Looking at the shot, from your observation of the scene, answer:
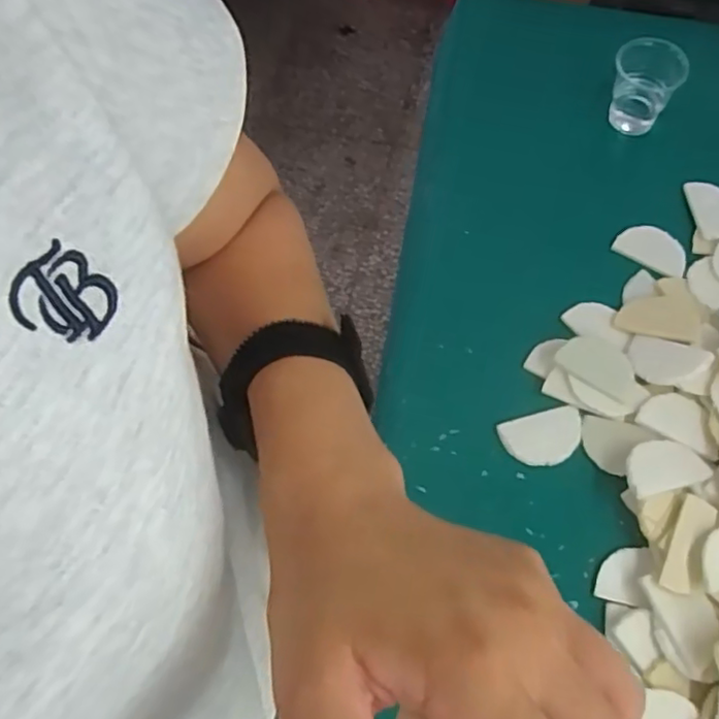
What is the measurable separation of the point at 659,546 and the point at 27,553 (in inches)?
16.58

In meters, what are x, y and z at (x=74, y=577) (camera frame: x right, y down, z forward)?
(-0.065, 0.051, 0.167)

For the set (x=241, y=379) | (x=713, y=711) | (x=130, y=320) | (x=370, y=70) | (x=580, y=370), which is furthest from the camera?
(x=370, y=70)

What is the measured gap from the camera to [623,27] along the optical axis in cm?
67.8

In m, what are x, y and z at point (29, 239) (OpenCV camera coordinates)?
(-0.071, -0.027, 0.156)

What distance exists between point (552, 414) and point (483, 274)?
0.474 feet

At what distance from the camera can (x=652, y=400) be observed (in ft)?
1.639

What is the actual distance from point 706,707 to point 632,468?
0.527 ft

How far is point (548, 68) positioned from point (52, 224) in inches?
24.82

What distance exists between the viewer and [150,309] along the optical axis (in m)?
0.180

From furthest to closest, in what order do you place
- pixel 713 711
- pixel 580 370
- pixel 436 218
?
1. pixel 436 218
2. pixel 580 370
3. pixel 713 711

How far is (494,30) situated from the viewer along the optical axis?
687mm

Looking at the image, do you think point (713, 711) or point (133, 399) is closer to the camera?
point (133, 399)

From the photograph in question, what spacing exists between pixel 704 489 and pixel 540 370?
15.7cm

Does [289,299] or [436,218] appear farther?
[436,218]

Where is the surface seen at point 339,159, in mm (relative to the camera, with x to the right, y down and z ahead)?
(-34, -483, 1571)

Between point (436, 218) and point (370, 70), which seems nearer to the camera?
point (436, 218)

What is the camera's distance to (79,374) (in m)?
0.166

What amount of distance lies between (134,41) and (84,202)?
0.203ft

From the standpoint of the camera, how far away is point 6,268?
15.3 cm

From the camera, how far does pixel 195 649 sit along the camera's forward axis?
0.682 feet

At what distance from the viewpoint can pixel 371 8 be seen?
1.724 m

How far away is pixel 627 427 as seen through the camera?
499 mm
